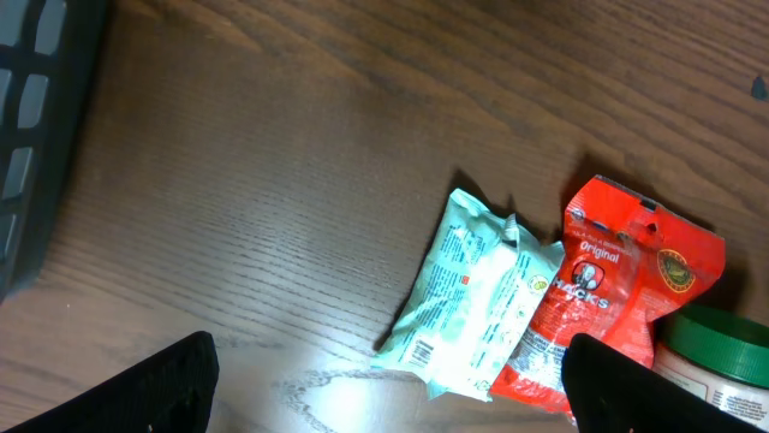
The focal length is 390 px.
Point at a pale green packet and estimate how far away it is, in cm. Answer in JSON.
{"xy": [489, 270], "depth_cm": 23.7}
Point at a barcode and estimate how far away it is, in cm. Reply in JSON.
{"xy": [423, 349], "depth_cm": 25.1}
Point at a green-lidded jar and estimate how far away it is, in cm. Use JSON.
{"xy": [711, 356], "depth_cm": 22.7}
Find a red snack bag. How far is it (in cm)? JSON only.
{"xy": [644, 260], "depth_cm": 23.6}
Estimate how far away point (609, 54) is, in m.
0.243
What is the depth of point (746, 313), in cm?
28.1
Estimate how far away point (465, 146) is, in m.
0.249
